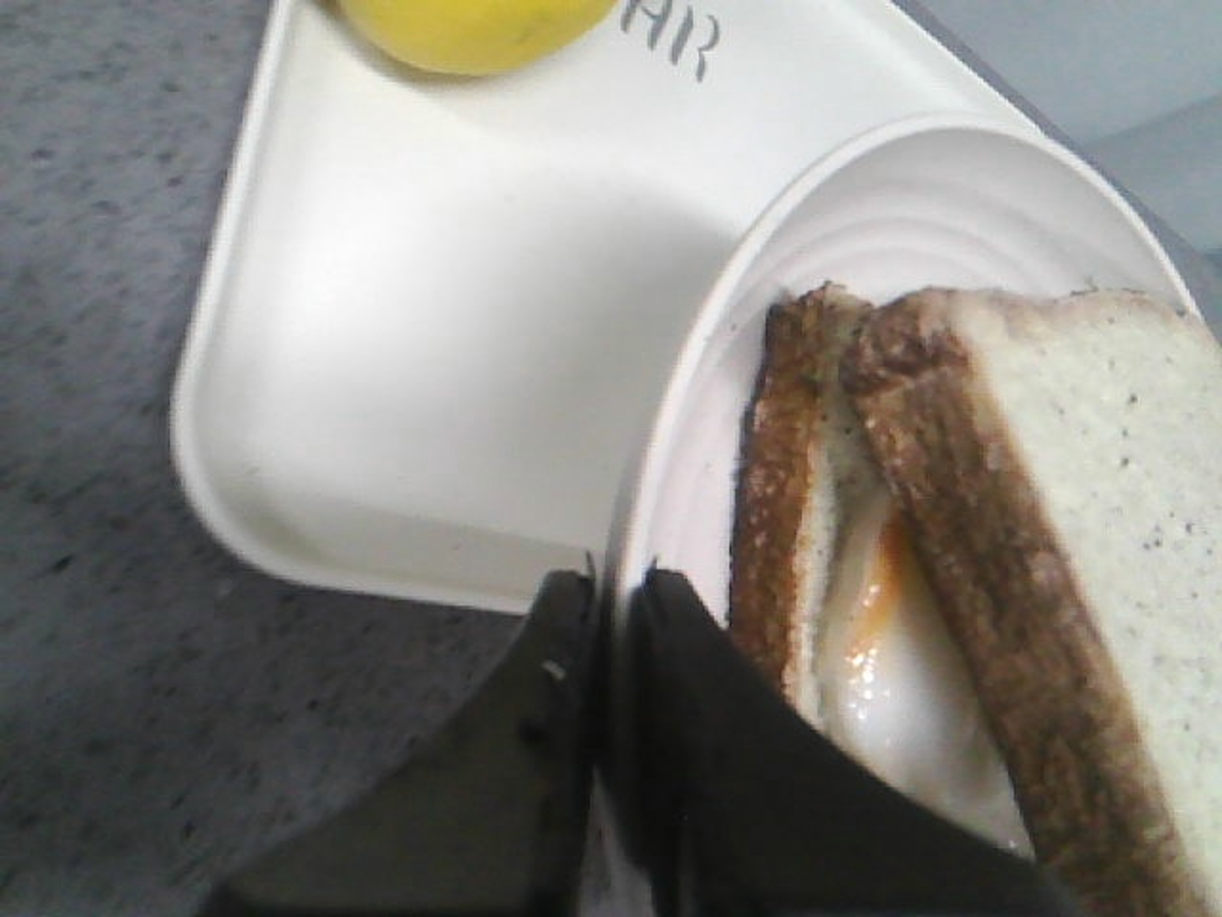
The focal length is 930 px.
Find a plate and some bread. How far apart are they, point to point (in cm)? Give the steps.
Plate: at (461, 272), depth ≈ 24.3 cm
Bread: at (1045, 434), depth ≈ 16.1 cm
Offset in the image plane ≈ 12.0 cm
Depth offset = 24.3 - 16.1 = 8.2 cm
Total distance = sqrt(offset in the image plane^2 + depth offset^2) = sqrt(12.0^2 + 8.2^2) = 14.5 cm
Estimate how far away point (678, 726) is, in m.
0.086
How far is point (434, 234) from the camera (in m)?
0.240
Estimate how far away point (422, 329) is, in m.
0.231
